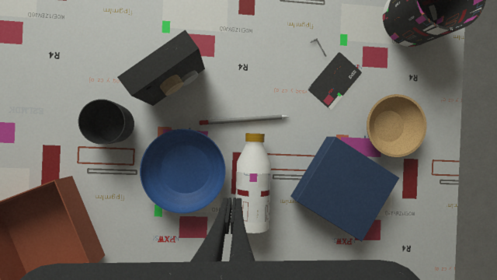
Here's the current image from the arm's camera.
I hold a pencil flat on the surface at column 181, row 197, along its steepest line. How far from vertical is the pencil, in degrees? 57
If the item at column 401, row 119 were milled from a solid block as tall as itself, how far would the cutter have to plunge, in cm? 2.2
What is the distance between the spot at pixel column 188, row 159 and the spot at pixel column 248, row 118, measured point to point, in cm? 11.8
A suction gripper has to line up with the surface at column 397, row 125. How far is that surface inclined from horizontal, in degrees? 0
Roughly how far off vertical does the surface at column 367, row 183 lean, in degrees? 90
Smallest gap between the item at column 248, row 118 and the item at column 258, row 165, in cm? 2.2
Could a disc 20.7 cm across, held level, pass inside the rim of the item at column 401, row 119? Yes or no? No
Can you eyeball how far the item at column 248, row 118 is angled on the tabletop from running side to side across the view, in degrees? 4
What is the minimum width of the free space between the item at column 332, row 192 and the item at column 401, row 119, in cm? 2.1
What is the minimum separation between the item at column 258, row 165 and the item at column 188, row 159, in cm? 1.8
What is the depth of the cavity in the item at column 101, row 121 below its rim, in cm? 4.2
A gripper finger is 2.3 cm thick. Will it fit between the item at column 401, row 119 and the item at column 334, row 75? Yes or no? Yes
